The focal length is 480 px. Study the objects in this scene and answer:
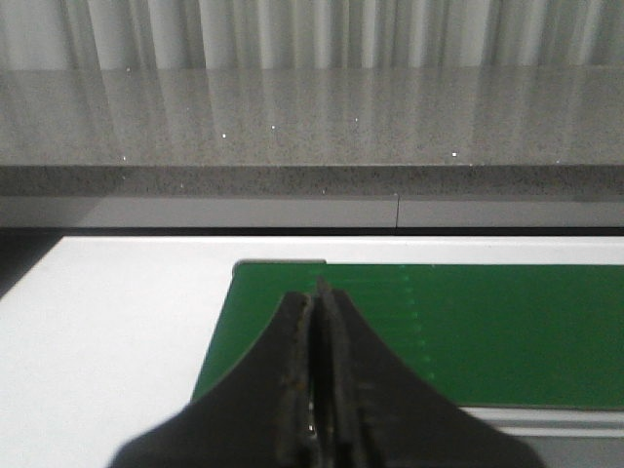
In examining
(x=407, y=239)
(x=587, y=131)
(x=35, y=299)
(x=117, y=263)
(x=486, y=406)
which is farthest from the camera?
(x=587, y=131)

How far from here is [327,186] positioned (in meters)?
0.558

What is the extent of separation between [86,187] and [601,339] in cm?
53.6

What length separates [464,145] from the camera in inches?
23.44

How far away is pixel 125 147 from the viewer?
2.003ft

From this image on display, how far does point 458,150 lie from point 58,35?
0.901m

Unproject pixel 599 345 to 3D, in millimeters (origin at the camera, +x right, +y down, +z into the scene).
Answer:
(186, 87, 314)

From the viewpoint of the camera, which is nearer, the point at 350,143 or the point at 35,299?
the point at 35,299

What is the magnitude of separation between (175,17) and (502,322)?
0.921 meters

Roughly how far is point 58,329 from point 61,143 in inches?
11.27

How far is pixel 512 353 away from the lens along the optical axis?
0.309 m

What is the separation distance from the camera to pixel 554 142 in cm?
59.6

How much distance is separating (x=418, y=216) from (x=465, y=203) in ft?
0.184

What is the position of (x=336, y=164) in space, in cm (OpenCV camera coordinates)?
(2.7, -5.5, 54.6)

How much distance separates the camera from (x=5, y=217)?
0.597m

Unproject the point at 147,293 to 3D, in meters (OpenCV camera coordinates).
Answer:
(-0.167, 0.083, 0.486)

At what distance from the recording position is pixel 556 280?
15.01 inches

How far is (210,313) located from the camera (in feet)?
1.498

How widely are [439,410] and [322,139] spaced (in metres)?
0.570

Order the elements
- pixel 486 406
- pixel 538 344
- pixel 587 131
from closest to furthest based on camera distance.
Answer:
pixel 486 406
pixel 538 344
pixel 587 131

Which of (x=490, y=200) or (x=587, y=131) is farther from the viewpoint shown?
(x=587, y=131)

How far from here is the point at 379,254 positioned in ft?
1.791

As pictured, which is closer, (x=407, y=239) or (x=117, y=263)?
(x=117, y=263)
